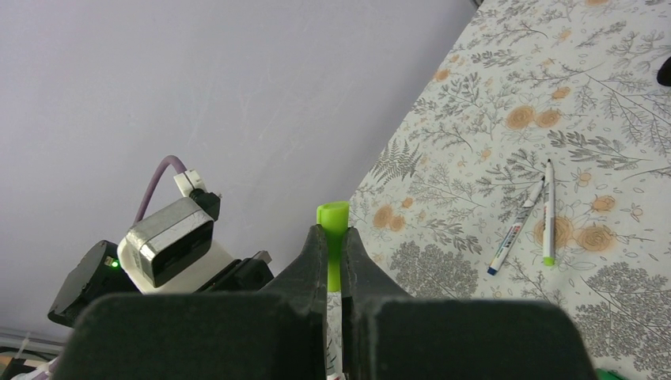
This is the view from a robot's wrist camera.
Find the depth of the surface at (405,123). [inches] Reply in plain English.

Estimated at 26.9 inches.

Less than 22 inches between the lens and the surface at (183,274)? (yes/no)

yes

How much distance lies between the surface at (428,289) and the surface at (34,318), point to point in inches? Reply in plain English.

Roughly 27.0 inches.

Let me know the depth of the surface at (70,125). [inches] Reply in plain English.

About 20.8 inches.

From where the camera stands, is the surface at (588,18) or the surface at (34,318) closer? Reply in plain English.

Going with the surface at (588,18).

